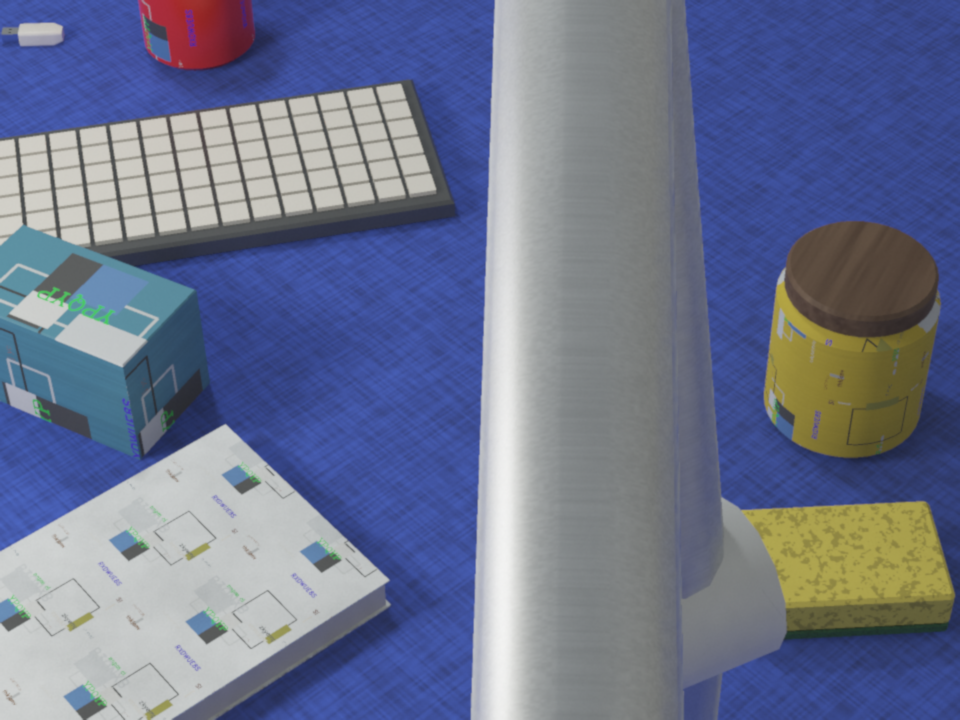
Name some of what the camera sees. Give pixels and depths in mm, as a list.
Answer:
- jar [852, 339]: 1035 mm
- box [96, 342]: 1065 mm

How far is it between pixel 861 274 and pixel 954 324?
0.15 metres

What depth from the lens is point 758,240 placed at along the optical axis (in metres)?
1.23

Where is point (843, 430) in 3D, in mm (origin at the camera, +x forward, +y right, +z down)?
(1075, 191, 37)

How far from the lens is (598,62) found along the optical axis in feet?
1.79

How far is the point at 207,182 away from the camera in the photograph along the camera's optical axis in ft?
4.09

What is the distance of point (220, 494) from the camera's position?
41.57 inches

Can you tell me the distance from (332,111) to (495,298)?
79.2 centimetres

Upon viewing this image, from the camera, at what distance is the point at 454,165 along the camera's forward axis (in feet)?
4.21

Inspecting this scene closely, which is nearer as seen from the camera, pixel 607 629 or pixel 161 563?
pixel 607 629

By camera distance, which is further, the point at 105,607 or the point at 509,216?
the point at 105,607

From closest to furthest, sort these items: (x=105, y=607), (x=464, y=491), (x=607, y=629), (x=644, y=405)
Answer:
(x=607, y=629) → (x=644, y=405) → (x=105, y=607) → (x=464, y=491)

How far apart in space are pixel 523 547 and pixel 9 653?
56.2 cm

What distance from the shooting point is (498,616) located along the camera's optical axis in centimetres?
48.0

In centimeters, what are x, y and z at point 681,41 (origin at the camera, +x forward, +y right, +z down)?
(66.7, 6.6, -10.4)

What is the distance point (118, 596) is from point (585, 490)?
0.57 m

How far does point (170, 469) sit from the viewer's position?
3.508 ft

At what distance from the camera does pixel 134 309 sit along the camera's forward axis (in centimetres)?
108.3
